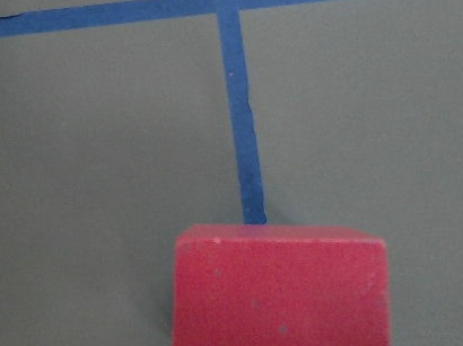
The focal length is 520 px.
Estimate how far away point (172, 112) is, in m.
0.227
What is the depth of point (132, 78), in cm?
22.8
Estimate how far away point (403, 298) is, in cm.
22.3
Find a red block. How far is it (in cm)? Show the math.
Position in the image: (270, 293)
Edge pixels: (175, 294), (387, 294)
Apparent span = 387 - 175 = 212 px
True span ≈ 5.7 cm
Depth = focal length · true span / apparent span = 520 · 5.7 / 212 = 14.0 cm
